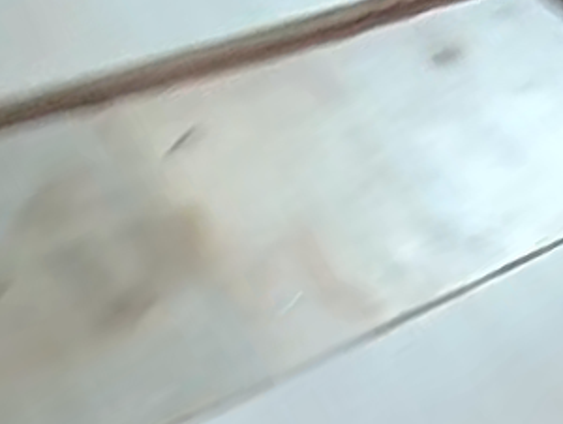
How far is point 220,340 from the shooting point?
25.8 cm

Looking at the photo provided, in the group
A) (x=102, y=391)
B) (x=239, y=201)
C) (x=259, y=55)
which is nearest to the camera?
(x=102, y=391)

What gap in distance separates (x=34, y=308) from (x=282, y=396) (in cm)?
6.8

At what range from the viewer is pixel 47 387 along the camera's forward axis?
0.251m

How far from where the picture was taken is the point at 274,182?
28.9 centimetres

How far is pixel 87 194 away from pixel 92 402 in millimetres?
65

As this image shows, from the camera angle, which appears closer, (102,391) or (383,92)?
(102,391)

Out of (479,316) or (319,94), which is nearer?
(479,316)

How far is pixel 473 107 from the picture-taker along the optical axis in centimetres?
30.9

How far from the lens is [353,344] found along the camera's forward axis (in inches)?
10.06

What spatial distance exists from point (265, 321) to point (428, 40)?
11.5 cm

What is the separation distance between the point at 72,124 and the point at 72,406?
0.091 meters

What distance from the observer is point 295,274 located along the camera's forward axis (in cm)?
27.0

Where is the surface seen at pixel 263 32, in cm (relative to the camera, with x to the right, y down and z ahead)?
(-0.6, -5.5, 33.0)

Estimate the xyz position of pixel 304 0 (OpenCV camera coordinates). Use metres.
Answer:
(0.008, -0.067, 0.340)

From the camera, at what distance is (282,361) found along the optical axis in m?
0.253

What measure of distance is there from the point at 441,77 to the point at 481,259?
68 mm

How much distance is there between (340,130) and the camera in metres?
0.302

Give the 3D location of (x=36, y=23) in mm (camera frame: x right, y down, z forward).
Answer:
(-76, -59, 330)

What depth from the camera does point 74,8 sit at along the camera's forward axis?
0.335 meters

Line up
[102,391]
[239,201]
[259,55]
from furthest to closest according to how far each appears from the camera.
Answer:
1. [259,55]
2. [239,201]
3. [102,391]

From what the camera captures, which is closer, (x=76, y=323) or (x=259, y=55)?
(x=76, y=323)

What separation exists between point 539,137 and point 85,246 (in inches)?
5.09
